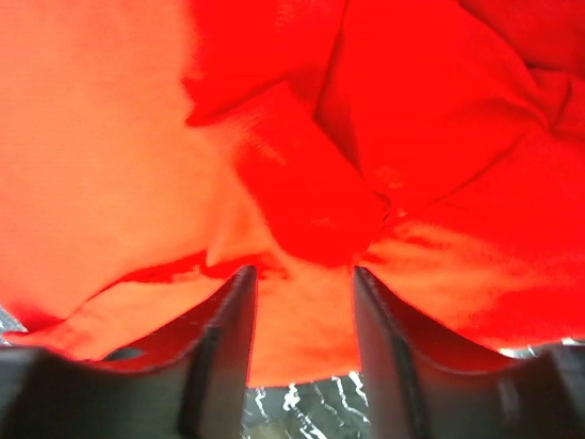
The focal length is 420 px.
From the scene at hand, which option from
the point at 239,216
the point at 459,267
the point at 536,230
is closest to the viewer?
the point at 536,230

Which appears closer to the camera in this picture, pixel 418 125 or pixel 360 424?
pixel 418 125

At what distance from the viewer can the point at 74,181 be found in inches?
11.20

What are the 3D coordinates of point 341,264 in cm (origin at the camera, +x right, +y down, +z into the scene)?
(2.3, 2.1, 19.6)

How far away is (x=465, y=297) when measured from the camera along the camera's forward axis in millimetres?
179

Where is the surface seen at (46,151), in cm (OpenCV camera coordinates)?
(-16.4, -4.5, 28.2)

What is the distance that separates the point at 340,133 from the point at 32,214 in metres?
0.279

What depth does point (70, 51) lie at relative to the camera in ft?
0.737

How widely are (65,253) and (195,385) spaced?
32.2cm

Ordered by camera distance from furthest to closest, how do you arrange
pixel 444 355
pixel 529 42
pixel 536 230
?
pixel 536 230, pixel 529 42, pixel 444 355

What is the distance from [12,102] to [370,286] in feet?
0.891

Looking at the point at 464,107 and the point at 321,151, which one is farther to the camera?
the point at 321,151

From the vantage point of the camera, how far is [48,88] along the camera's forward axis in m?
0.248

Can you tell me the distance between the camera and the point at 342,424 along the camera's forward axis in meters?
0.285

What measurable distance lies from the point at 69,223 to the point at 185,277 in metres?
0.110

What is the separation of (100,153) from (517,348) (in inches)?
9.73

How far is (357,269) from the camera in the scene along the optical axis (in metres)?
0.139

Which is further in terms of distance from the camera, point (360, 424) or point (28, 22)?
point (360, 424)

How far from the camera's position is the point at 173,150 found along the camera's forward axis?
22.6 centimetres

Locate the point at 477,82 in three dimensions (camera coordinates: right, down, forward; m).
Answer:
(0.061, -0.045, 0.133)

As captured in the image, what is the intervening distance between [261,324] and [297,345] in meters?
0.028

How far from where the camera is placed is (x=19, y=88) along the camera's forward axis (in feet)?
0.857

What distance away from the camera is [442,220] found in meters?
0.165
